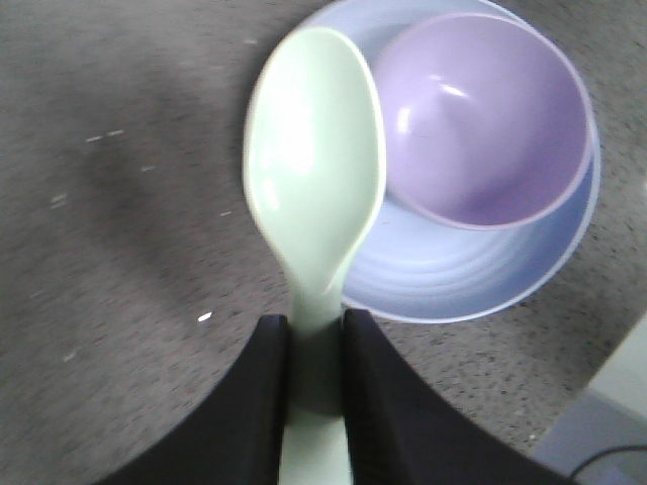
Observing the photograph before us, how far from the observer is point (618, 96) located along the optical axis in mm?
352

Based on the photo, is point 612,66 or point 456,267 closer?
point 456,267

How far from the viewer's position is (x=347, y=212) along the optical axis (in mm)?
133

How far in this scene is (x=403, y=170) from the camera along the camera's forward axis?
315mm

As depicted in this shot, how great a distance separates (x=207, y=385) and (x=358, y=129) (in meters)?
0.213

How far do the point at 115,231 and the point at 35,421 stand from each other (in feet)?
0.387

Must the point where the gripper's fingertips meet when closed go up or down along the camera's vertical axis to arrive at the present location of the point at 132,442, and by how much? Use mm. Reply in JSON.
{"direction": "down", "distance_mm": 98}

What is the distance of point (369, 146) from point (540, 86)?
23.8 cm

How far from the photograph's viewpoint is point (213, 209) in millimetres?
319

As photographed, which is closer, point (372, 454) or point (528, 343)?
point (372, 454)

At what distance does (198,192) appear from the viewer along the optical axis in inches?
12.65

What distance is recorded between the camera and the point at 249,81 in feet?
1.107

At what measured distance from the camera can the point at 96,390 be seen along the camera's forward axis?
296mm

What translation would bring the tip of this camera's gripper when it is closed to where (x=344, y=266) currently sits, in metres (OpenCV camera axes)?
(0.007, -0.019, 0.003)

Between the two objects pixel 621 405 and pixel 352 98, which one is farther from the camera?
pixel 621 405

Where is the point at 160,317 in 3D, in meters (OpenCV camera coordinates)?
(-0.094, 0.059, 0.305)

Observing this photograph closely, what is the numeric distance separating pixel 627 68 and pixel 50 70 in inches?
15.69

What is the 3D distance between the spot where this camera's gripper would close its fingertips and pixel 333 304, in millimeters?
12

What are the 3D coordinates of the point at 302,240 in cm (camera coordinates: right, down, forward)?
(-0.3, 0.5, 12.9)

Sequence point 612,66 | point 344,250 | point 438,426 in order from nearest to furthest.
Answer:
point 438,426 < point 344,250 < point 612,66

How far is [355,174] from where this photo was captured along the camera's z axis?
0.140 m

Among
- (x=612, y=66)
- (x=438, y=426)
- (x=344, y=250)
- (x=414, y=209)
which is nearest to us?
(x=438, y=426)

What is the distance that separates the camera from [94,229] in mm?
314

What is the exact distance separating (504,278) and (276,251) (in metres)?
0.218

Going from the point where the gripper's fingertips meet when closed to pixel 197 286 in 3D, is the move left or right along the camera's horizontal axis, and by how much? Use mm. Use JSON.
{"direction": "left", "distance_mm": 73}

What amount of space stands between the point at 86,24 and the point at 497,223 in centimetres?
30.0

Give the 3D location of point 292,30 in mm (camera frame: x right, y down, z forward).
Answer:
(-15, -132, 346)
